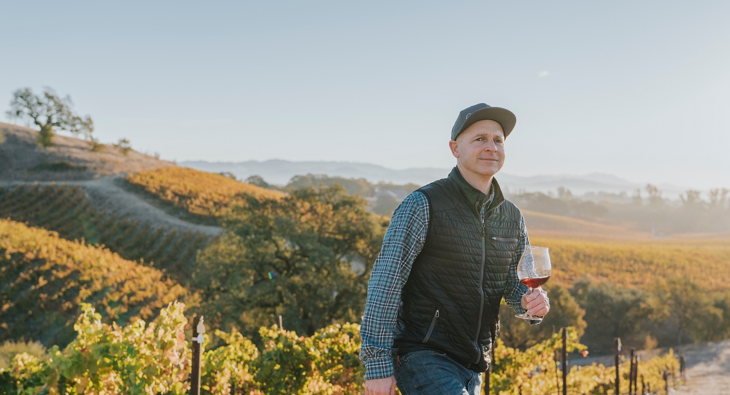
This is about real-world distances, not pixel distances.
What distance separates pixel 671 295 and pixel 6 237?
41476 millimetres

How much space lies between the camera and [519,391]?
593 cm

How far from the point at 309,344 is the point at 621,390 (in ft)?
45.4

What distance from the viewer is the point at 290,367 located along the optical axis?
384 centimetres

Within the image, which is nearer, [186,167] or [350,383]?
[350,383]

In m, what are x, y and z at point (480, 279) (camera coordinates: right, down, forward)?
(0.53, 0.38, 2.01)

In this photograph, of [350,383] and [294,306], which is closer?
[350,383]

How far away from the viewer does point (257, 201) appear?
663 inches

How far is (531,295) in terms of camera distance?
2011mm

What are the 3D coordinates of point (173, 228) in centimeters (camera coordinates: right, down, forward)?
(-1213, 195, 2818)

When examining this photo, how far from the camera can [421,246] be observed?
190 cm

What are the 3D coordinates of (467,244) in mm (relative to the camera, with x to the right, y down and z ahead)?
(465, 213, 1985)

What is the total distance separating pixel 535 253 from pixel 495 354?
409 cm

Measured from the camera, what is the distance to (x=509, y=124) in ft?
6.99

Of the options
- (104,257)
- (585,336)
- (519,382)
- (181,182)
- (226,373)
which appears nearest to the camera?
(226,373)

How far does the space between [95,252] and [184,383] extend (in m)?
21.3

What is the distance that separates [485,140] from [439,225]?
0.48 meters

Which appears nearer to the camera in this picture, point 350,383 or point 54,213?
point 350,383

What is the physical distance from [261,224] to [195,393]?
1285 cm

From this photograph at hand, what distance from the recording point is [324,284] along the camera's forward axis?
1491 centimetres

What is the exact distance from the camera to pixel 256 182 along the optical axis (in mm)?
66828

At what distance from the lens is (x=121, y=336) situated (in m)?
3.28

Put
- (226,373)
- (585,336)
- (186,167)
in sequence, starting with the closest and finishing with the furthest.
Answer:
(226,373)
(585,336)
(186,167)
